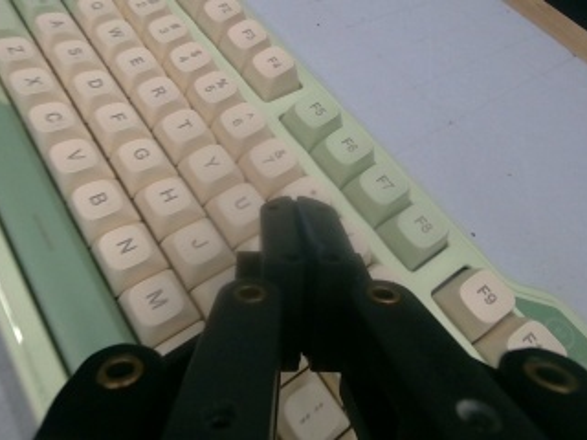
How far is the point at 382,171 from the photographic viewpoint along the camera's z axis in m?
0.141

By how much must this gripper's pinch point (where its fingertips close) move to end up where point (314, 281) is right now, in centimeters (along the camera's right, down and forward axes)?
(0.5, 0.4, -3.2)

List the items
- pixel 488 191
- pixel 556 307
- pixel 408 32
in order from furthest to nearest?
1. pixel 408 32
2. pixel 488 191
3. pixel 556 307

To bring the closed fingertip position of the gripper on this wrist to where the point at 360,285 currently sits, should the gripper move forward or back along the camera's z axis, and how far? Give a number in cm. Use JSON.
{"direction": "back", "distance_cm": 3.5}

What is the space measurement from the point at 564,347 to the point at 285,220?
0.091 metres

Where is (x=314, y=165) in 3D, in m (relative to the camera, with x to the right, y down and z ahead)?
(0.007, -0.020, 0.146)

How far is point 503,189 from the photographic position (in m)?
0.210

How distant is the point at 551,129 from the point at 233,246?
0.721ft

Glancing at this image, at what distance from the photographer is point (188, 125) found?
0.140 meters

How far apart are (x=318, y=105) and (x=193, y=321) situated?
0.091 meters

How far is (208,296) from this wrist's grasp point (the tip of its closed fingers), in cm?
2.7

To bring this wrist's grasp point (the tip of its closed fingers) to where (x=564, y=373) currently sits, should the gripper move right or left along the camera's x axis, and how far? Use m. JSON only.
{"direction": "right", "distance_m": 0.041}

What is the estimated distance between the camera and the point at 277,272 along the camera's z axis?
0.080m

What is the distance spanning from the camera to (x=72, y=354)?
0.320 feet

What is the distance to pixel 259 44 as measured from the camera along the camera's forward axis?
0.162 metres

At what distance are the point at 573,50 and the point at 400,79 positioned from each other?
0.569 ft

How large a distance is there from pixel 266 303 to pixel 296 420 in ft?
0.153

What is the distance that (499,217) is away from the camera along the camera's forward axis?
199 millimetres

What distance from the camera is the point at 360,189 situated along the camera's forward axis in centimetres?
13.8

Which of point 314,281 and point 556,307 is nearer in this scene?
point 314,281

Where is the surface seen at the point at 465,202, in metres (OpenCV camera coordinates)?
(0.082, -0.008, 0.199)

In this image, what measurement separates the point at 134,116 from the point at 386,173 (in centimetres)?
9.1

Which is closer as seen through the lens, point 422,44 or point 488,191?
point 488,191

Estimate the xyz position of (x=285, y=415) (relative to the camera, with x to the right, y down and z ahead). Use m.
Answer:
(-0.002, 0.049, 0.100)

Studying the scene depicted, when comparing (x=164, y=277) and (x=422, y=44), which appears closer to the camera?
(x=164, y=277)

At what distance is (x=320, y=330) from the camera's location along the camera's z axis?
0.081 metres

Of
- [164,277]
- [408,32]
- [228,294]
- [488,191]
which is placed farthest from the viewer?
[408,32]
